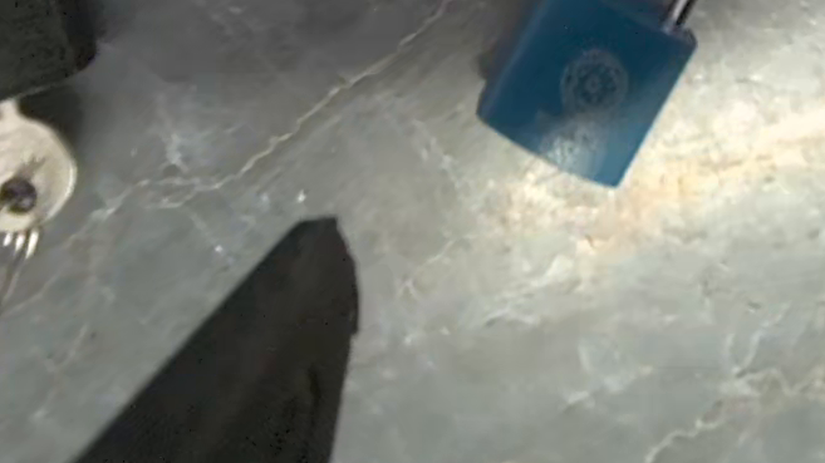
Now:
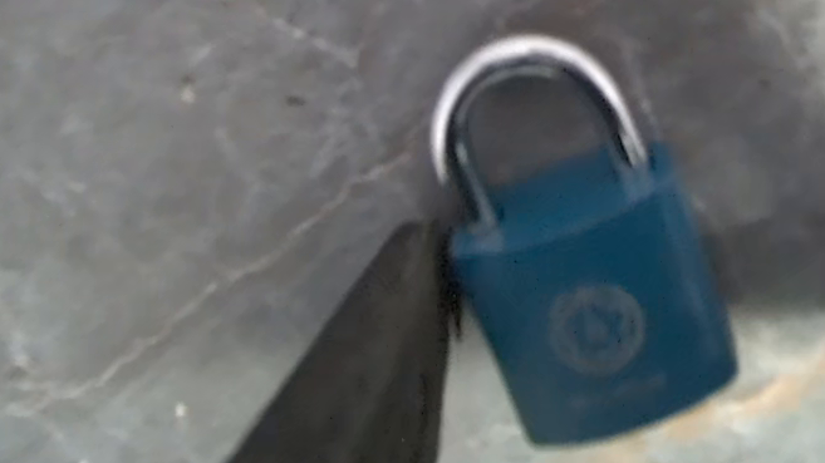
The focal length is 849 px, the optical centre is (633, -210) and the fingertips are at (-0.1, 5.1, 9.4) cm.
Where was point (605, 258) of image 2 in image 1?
[616, 32]
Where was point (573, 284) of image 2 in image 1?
[592, 43]
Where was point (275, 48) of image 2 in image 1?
out of view
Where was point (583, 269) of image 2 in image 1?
[602, 34]
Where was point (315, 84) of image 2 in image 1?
out of view
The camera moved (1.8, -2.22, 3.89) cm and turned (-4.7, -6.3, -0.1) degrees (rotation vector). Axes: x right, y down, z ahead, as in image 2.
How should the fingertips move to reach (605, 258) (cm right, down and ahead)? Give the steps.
Match in image 1: (616, 32)
Lens distortion: small
Corrected for the turn = (616, 32) rotated by (4.7, 6.3, 0.1) degrees = (709, -41)
Disparity in y = -41 - 258 = -299 px
Pixels from centre = -41 - (-210) = 169 px
Depth = (focal length * move down - pixels from centre * move ahead) / disparity = (849 * (-2.22) - 169 * 3.89) / (-299) = (-1884.78 - 657.41) / (-299) = -2542.19 / (-299) = 8.5 cm
Right of the camera ≈ -0.3 cm
Down from the camera ≈ 4.4 cm
From the fingertips = (right, down, depth) - fingertips = (-0.3, 4.4, 8.5) - (-0.1, 5.1, 9.4) = (-0.2, -0.7, -0.9) cm
Between the fingers? maybe
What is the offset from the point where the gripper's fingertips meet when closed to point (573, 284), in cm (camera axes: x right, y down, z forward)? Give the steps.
Match in image 1: (592, 43)
Lens distortion: small
Corrected for the turn = (592, 43) rotated by (4.7, 6.3, 0.1) degrees = (685, -31)
Disparity in y = -31 - 284 = -315 px
Pixels from centre = -31 - (-210) = 179 px
Depth = (focal length * move down - pixels from centre * move ahead) / disparity = (849 * (-2.22) - 179 * 3.89) / (-315) = (-1884.78 - 696.31) / (-315) = -2581.09 / (-315) = 8.2 cm
Right of the camera ≈ -0.6 cm
Down from the camera ≈ 4.5 cm
From the fingertips = (right, down, depth) - fingertips = (-0.6, 4.5, 8.2) - (-0.1, 5.1, 9.4) = (-0.5, -0.6, -1.2) cm
Between the fingers? maybe
